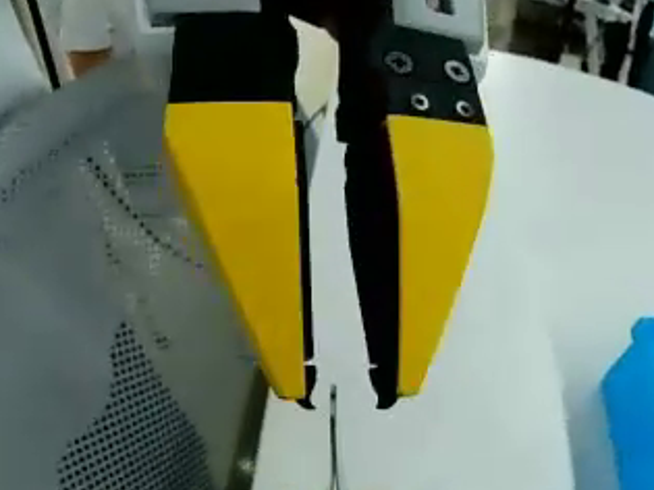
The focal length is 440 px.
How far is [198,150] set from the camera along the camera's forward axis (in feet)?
0.203

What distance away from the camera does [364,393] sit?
0.216m

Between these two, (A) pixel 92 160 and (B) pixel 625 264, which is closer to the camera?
(A) pixel 92 160

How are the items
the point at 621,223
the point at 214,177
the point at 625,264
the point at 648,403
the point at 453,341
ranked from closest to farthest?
the point at 214,177
the point at 648,403
the point at 453,341
the point at 625,264
the point at 621,223

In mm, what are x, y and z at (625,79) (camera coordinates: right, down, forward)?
(1608, -946, 1867)

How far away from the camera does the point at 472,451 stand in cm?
19.2

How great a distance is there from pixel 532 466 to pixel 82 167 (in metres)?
0.264

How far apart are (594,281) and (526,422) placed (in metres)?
0.135

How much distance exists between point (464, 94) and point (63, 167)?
17.2 cm

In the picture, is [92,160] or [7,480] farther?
[92,160]

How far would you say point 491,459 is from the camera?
0.620ft

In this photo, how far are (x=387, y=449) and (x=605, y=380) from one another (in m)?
0.139

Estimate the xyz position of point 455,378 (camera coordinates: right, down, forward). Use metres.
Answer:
(0.070, 0.072, 0.223)

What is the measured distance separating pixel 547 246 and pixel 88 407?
314 millimetres

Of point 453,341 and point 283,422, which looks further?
point 453,341

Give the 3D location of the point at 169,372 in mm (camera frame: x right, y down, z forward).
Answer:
(-83, 65, 212)

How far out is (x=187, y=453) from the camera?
0.200 metres

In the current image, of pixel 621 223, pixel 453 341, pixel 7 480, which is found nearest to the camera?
pixel 7 480

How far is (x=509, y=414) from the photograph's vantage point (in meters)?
0.207

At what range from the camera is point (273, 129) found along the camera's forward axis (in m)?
0.065

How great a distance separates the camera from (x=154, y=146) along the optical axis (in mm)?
212

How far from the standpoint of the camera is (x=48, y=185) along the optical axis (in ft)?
0.543
